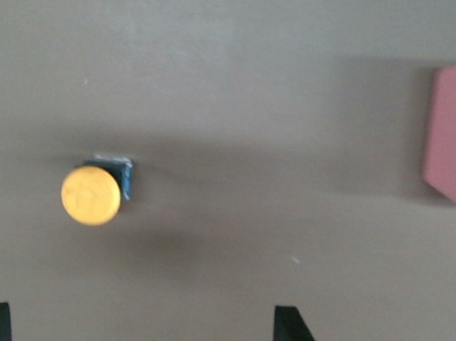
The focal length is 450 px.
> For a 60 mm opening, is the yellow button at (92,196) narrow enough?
yes
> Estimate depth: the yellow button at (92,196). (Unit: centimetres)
The camera is 29.6 cm from the yellow button at (92,196).
